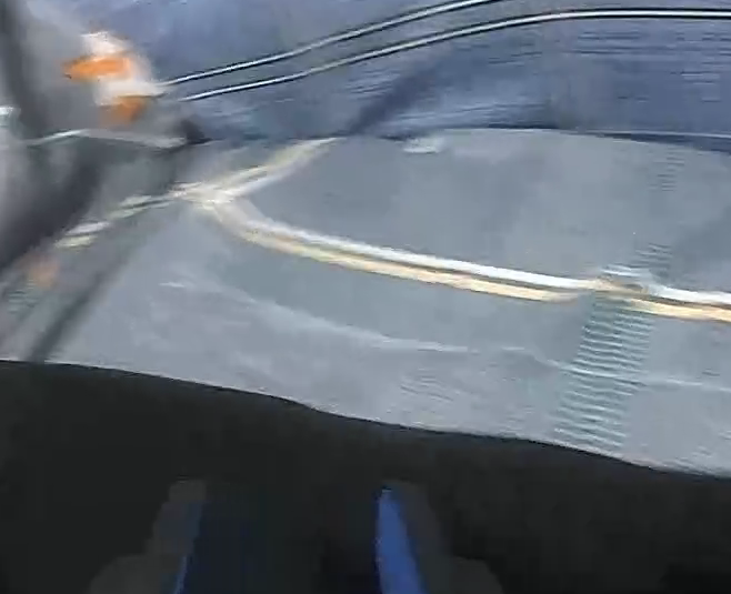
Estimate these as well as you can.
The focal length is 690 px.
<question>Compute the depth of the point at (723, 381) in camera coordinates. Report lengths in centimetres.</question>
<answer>That's 20.9 centimetres.</answer>
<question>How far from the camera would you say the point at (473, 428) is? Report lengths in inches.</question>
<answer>Somewhere near 8.5 inches.</answer>
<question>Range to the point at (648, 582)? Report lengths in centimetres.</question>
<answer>That's 14.1 centimetres.</answer>
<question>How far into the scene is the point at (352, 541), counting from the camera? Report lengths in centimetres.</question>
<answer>17.0 centimetres.</answer>
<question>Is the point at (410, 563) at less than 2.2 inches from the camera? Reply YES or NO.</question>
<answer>NO</answer>
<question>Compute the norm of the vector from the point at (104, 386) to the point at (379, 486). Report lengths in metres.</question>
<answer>~0.112 metres</answer>
